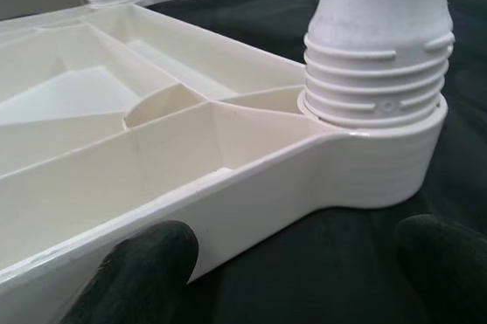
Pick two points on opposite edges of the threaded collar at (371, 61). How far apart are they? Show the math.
Real span ≈ 4.5 cm
Edges: (305, 61), (448, 61)
Span in pixels = 448 − 305 = 143 px
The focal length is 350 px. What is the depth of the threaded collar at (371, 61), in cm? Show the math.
Distance = focal length × real span / span in pixels = 350 × 4.5 / 143 = 11.0 cm
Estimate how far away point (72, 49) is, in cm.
27.5
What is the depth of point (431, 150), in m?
0.13
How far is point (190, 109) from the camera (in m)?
0.14
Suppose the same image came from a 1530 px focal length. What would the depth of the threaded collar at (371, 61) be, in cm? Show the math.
Distance = focal length × real span / span in pixels = 1530 × 4.5 / 143 = 48.1 cm
